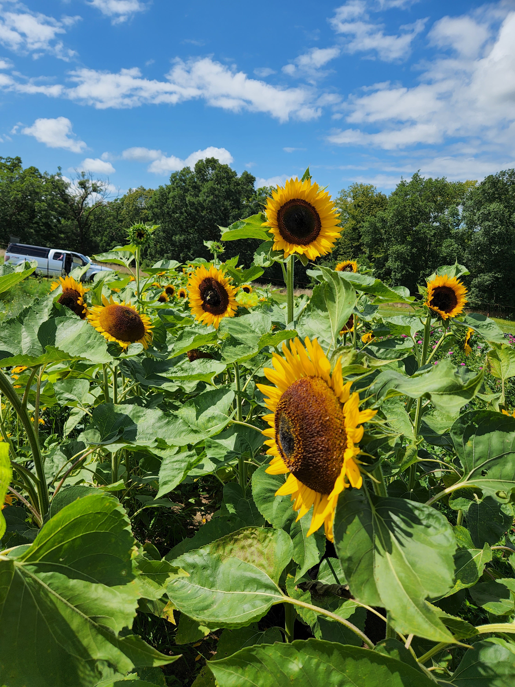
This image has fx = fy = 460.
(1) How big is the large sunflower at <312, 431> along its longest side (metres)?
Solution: roughly 0.272 m
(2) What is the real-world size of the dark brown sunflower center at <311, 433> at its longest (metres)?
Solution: roughly 0.155 m
